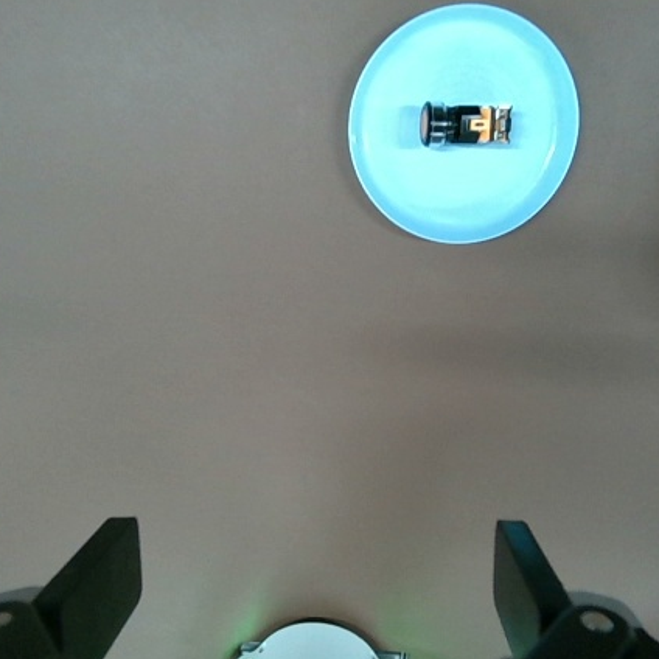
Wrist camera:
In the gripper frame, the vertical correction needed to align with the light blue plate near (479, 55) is 25.0 cm up.
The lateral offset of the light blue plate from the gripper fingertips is 11.0 cm right.
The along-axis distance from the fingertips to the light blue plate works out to 34.1 cm.
